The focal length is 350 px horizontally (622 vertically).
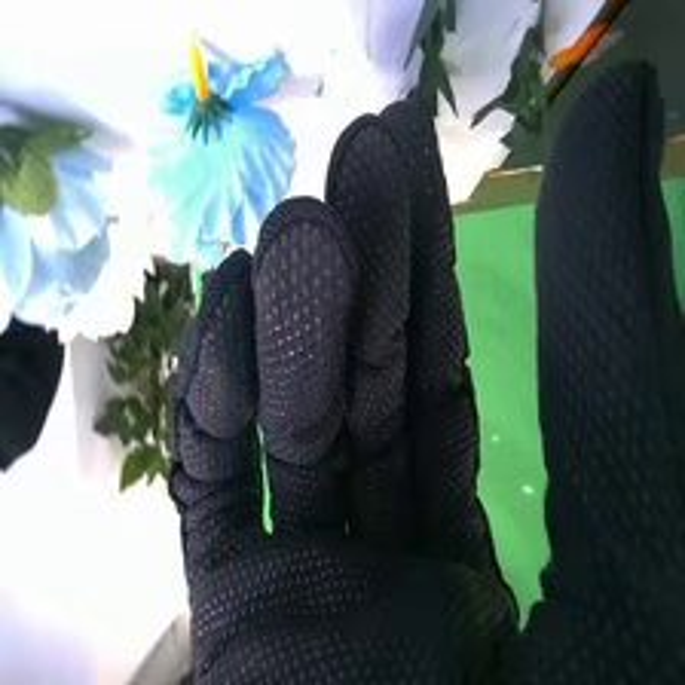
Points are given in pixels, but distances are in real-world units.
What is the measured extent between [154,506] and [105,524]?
450mm

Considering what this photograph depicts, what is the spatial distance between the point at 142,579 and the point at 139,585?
3.4cm

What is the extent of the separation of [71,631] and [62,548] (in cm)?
34.2

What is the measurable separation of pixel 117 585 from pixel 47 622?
16.53 inches

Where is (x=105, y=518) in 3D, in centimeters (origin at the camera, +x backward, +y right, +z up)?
(-261.5, -183.7, -76.6)

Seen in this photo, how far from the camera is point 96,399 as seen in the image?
8.546ft

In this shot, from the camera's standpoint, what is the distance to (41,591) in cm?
232.9

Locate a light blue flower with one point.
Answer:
[227, 145]

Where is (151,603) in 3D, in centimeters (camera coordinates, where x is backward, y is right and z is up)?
(-298.5, -169.6, -129.4)

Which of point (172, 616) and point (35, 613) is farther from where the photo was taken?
point (172, 616)

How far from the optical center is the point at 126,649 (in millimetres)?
2733

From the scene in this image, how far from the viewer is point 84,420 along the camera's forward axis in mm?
2524

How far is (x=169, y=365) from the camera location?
2.886 metres

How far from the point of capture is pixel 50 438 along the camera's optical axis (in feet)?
7.758

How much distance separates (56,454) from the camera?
2386 millimetres

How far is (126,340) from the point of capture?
8.790ft
